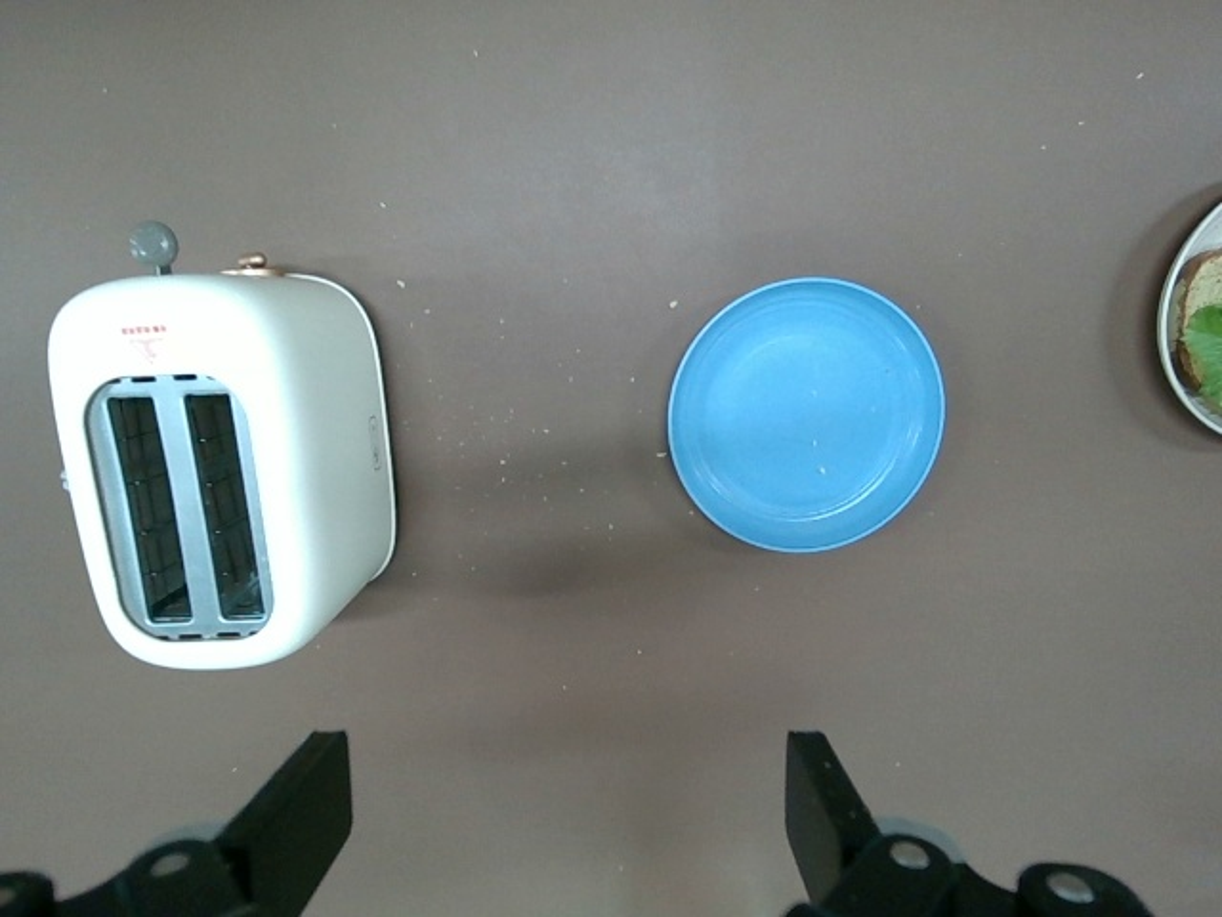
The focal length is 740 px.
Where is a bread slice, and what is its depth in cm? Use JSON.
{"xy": [1194, 285], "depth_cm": 51.4}
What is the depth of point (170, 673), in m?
0.60
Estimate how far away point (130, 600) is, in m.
0.41
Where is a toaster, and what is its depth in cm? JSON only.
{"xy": [218, 400], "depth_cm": 41.7}
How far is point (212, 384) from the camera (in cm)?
38.8
